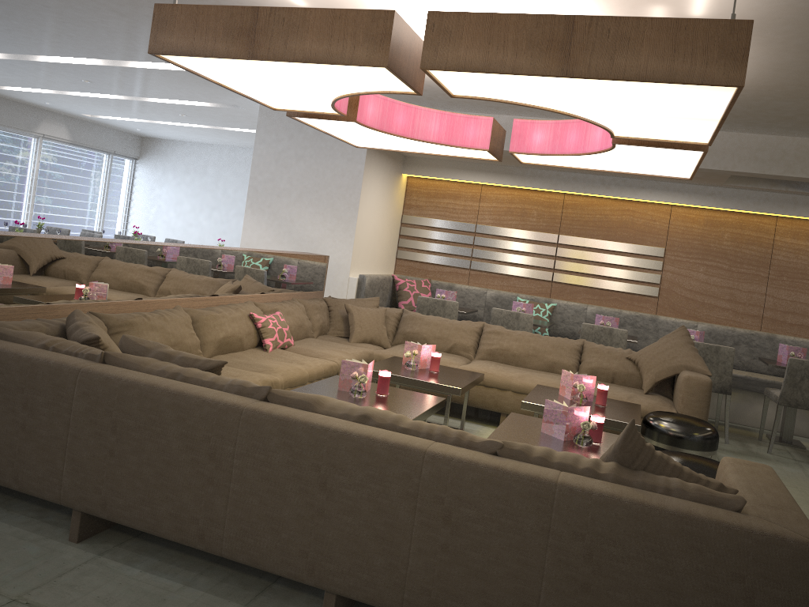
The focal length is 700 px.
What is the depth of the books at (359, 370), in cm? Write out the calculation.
Edges: (339, 375), (372, 375)
Real size ~ 17.5 cm
Apparent size = 372 - 339 = 33 px
Distance from the camera = focal length * real size / apparent size = 700 * 17.5 / 33 = 371.2 cm
